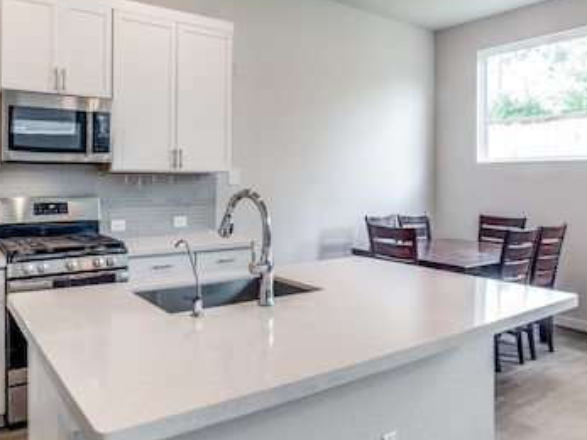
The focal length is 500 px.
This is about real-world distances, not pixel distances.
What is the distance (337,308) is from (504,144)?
4276 millimetres

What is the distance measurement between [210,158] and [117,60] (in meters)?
0.92

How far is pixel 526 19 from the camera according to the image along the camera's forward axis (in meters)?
5.06

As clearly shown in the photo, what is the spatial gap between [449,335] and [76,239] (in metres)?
2.26

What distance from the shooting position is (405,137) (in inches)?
218

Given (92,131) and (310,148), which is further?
(310,148)

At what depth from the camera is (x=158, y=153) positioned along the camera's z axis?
3234 millimetres

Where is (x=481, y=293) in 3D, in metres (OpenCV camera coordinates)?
(0.69, 0.27, 2.02)

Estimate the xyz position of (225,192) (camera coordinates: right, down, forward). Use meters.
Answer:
(-0.56, -0.23, 4.02)

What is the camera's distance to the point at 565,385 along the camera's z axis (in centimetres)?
357

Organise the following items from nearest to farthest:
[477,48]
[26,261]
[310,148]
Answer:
[26,261] → [310,148] → [477,48]

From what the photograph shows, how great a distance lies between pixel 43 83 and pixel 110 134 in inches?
19.3

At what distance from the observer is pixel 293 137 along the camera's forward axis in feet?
14.6

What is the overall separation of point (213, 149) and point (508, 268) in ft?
7.27

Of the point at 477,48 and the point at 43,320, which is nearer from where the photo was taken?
the point at 43,320

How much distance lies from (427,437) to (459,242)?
3.11m

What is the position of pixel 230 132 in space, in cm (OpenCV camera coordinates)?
(-49, -66, 373)

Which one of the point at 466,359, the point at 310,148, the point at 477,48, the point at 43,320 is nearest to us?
the point at 43,320

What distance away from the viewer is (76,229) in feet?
10.2

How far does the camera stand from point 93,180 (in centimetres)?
324

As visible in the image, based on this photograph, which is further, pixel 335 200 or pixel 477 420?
pixel 335 200

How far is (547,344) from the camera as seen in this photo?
437 cm

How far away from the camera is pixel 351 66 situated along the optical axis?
4.92m
